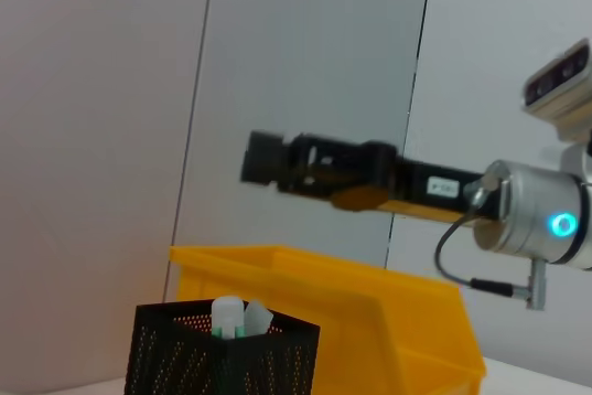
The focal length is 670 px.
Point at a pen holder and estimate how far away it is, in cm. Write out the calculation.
Position in the image: (200, 388)
Edge pixels: (128, 368), (310, 393)
Size in pixels = sqrt((310 - 128)^2 + (393 - 368)^2) = 184 px
True size ≈ 9.6 cm
Depth = focal length * true size / size in pixels = 670 * 9.6 / 184 = 35.0 cm
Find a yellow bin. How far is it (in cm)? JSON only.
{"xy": [400, 366], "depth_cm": 41.9}
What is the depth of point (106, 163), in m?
0.53
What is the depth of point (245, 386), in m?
0.33
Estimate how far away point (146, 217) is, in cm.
56.5
